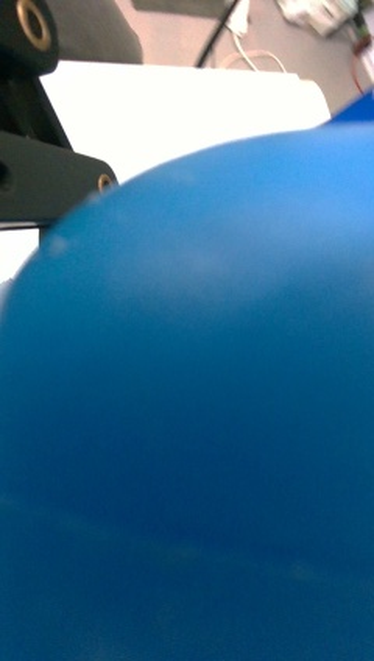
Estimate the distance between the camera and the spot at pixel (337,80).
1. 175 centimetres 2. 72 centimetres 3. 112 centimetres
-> 1
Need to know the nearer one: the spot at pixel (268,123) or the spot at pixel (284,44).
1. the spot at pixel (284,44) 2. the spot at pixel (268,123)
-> 2
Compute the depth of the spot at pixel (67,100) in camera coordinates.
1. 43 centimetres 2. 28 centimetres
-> 2
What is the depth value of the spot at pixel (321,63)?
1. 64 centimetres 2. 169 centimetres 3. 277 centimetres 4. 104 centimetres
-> 2
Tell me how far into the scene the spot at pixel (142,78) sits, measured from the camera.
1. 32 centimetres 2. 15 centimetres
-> 1
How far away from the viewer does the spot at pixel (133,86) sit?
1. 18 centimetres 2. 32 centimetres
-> 2
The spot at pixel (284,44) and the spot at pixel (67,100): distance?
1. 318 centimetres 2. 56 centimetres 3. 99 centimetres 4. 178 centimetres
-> 4
